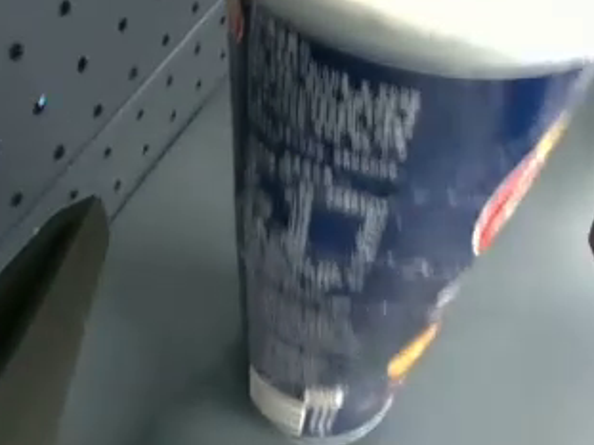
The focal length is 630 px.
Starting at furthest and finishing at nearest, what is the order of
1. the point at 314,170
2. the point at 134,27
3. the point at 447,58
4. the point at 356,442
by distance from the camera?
1. the point at 134,27
2. the point at 356,442
3. the point at 314,170
4. the point at 447,58

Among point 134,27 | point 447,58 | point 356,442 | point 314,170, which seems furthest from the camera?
point 134,27

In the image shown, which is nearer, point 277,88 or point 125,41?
point 277,88

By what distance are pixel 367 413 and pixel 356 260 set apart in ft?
0.347

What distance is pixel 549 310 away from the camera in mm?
281

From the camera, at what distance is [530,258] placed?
11.73 inches

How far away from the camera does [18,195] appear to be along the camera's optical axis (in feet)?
0.812

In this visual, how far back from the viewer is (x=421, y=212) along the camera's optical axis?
11.9cm

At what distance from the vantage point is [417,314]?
15.6cm

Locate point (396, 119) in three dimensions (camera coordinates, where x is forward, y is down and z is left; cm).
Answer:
(9.9, -1.6, -1.6)

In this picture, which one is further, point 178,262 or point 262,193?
point 178,262

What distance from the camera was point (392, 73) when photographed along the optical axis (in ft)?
0.303

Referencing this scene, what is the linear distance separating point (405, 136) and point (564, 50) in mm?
26

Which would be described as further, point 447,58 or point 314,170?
point 314,170

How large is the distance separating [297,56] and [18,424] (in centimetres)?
6.7

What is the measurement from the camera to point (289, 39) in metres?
0.096

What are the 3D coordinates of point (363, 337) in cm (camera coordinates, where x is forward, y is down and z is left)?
(16.2, 3.0, -1.8)

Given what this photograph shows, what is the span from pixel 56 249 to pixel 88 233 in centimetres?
1.0

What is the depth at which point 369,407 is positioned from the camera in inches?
8.47

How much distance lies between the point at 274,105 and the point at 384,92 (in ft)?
0.074

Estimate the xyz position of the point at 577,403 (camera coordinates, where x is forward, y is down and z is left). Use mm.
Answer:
(256, 76, -118)

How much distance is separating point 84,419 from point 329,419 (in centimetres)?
10.3

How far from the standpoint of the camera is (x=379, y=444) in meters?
0.245
